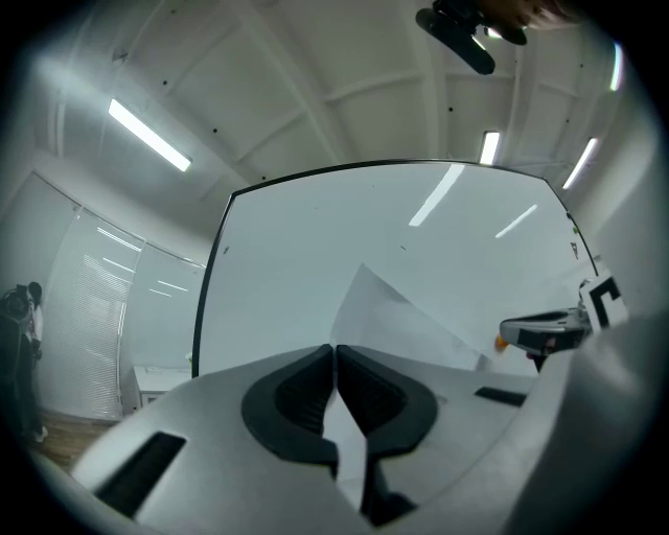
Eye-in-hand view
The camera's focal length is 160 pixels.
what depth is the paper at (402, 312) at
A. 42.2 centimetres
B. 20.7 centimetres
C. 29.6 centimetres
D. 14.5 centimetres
B
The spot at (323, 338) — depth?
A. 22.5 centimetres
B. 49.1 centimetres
A
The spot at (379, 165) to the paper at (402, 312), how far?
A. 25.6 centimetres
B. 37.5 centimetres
B
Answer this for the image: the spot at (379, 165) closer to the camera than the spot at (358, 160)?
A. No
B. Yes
B
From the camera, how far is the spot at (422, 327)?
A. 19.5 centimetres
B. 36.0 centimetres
A
